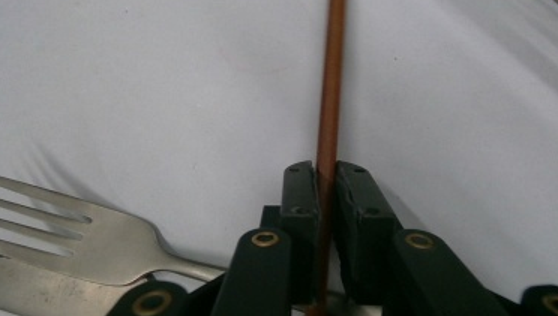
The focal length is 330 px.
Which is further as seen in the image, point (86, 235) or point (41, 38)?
point (41, 38)

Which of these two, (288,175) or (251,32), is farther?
(251,32)

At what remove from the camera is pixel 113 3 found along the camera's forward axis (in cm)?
14.2

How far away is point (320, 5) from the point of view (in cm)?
13.3

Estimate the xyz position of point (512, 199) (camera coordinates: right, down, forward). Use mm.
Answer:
(79, 14, 106)

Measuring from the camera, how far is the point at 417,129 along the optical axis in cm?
11.6

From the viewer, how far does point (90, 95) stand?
13.0 centimetres

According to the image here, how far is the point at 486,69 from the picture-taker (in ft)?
0.393

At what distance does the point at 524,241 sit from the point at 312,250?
7.9 centimetres

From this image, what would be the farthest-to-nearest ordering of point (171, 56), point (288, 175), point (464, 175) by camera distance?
point (171, 56), point (464, 175), point (288, 175)

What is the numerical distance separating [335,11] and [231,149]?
69 mm

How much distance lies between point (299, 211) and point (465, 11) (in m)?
0.113

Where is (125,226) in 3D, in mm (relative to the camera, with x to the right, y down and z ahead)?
(-51, 23, 111)

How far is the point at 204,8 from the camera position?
0.450ft

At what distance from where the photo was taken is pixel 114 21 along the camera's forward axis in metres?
0.139

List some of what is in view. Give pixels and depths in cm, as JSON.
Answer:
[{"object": "steel fork", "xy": [86, 234], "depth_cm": 11.1}, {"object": "chopstick", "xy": [333, 74], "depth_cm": 12.1}]

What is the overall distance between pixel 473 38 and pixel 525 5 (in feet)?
0.088

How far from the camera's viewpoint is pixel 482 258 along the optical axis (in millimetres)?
102
